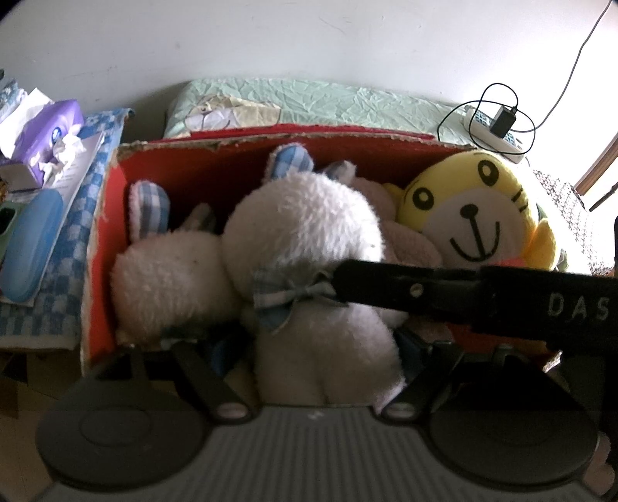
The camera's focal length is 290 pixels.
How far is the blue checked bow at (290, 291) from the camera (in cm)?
11.7
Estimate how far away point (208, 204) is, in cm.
19.1
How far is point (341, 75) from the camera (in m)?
0.498
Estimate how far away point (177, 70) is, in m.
0.407
